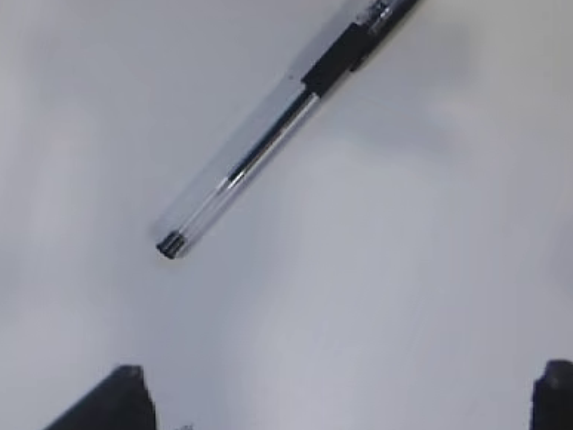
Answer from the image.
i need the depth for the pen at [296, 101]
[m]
Approx. 0.275 m

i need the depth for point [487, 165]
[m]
Approx. 0.281 m

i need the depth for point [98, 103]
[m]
Approx. 0.278 m

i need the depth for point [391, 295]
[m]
Approx. 0.282 m

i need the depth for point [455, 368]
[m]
Approx. 0.283 m

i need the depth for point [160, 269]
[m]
Approx. 0.280 m

